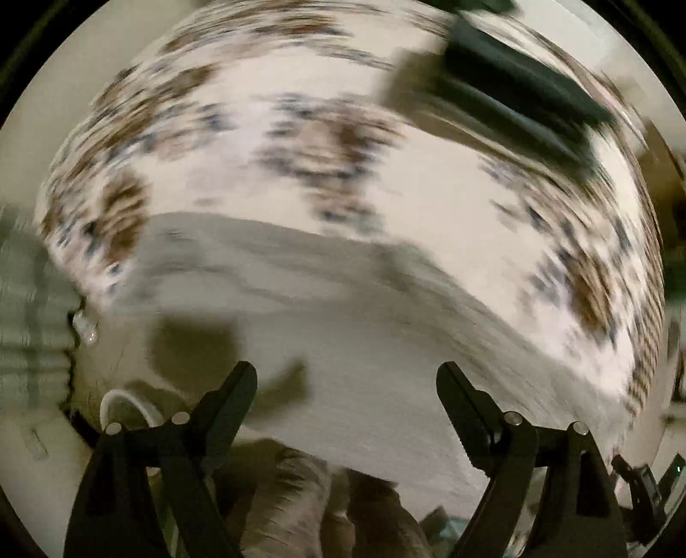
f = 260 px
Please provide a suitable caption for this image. Gripper view of fabrics laid out on a bed-like surface
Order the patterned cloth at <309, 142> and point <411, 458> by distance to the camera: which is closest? point <411, 458>
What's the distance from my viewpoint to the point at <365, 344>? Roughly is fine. 30 centimetres
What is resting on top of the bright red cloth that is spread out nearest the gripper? The cloth spread out nearest the gripper is grey rather than bright red.
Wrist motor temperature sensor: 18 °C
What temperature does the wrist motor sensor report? 18 °C
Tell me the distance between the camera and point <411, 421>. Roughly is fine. 28 centimetres
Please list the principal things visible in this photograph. Floral fabric, grey cloth, dark folded fabric, black gripper fingers, a person's legs
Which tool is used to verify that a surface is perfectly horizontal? A spirit level
